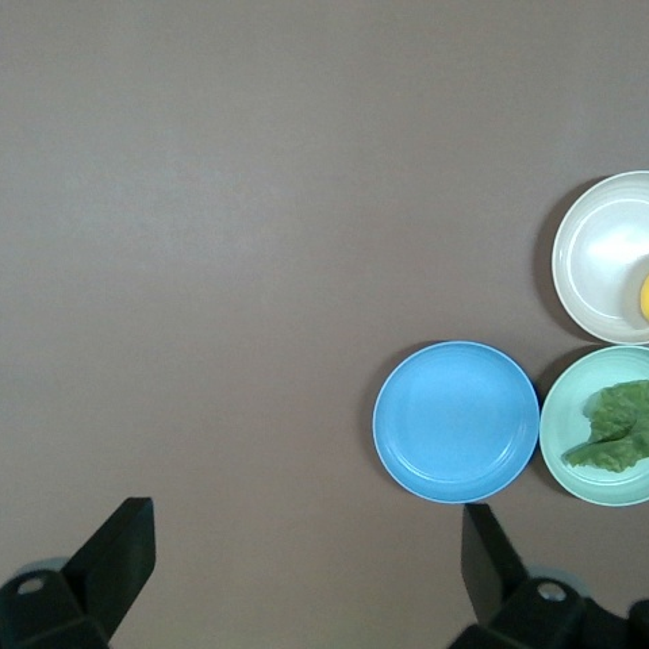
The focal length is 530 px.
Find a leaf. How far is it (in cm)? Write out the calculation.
Pixel: (637, 418)
Edge pixels: (604, 388), (634, 464)
Apparent size = √((634 − 604)² + (464 − 388)²) = 82 px
Real size ≈ 9.8 cm
Distance from the camera = focal length × real size / apparent size = 530 × 9.8 / 82 = 63.3 cm
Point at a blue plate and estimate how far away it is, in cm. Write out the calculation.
Pixel: (456, 411)
Edge pixels: (373, 421), (538, 421)
Apparent size = 538 − 373 = 165 px
Real size ≈ 19.7 cm
Distance from the camera = focal length × real size / apparent size = 530 × 19.7 / 165 = 63.3 cm
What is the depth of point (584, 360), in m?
0.61
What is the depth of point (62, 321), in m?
0.63
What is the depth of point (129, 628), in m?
0.68
